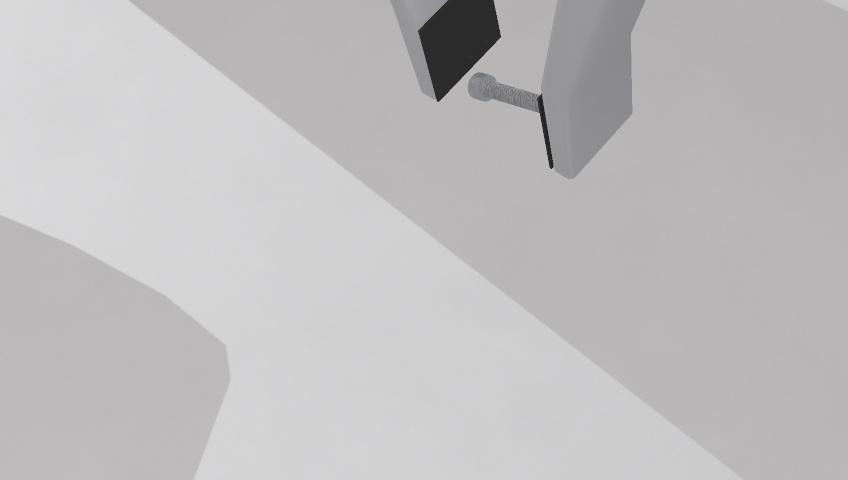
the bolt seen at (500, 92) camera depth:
360 millimeters
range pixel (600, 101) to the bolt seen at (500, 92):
35 millimeters
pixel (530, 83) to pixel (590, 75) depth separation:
160 millimeters
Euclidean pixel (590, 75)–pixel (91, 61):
220 millimeters
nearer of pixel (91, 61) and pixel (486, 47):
Pixel (486, 47)
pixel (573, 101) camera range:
321 millimeters
